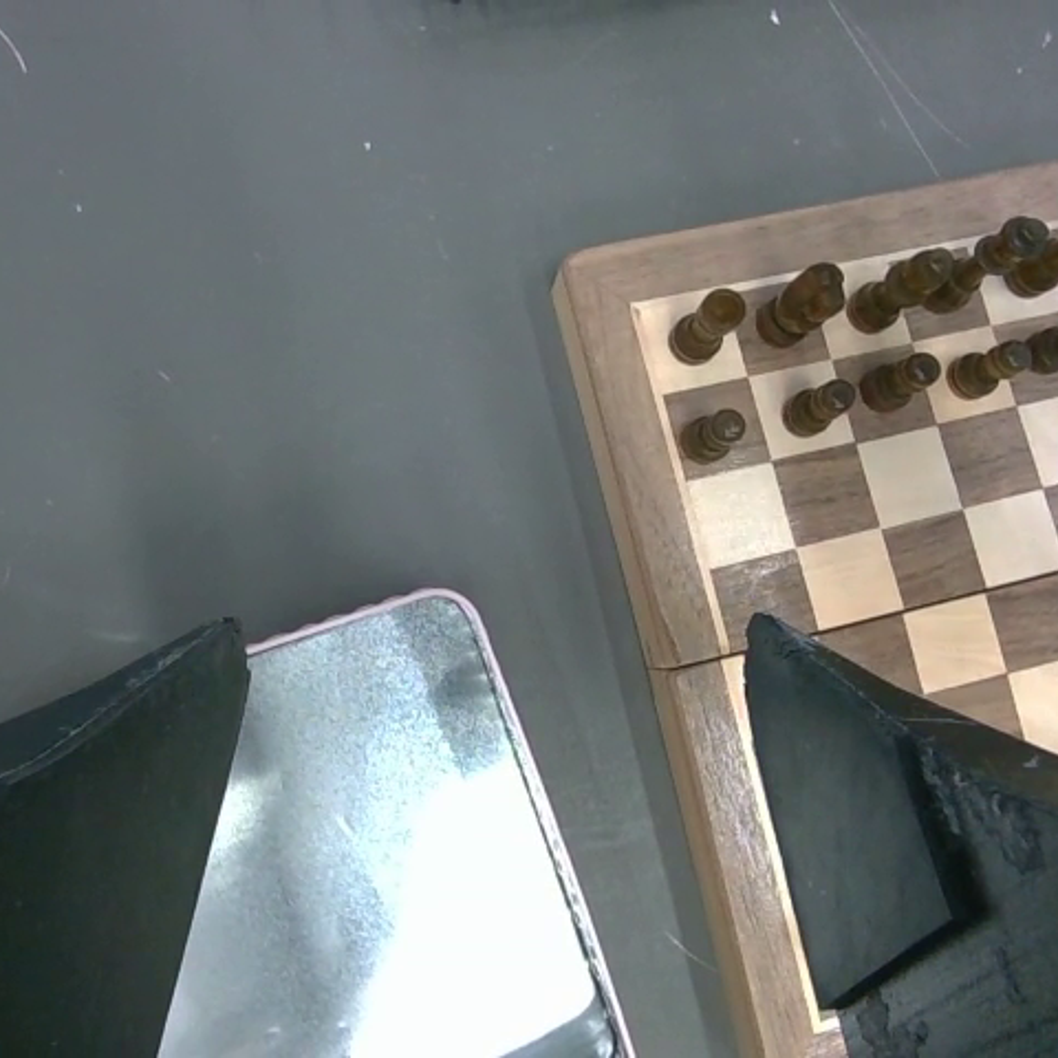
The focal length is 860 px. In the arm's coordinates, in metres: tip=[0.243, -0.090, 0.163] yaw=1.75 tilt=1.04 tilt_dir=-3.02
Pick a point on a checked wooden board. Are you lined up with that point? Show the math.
Checked wooden board: pixel (981, 549)
Going straight down, the gripper lands at: (456, 657)
Error right in the picture: about 0.176 m
Error up in the picture: about 0.035 m
Picture right, in the arm's axes = (cos(yaw), sin(yaw)) = (cos(1.75), sin(1.75)) = (-0.178, 0.984)
Picture up, in the arm's axes = (-sin(yaw), cos(yaw)) = (-0.984, -0.178)
Move = error right * picture right + error up * picture up = 0.176 * (-0.178, 0.984) + 0.035 * (-0.984, -0.178) = (-0.066, 0.167) m
Target = tip + move = (0.243, -0.090) + (-0.066, 0.167) = (0.177, 0.077) m
Length of the move = sqrt((-0.066)^2 + 0.167^2) = 0.180 m
Lined up (within 0.02 m)? 0.180 >= 0.02, so no
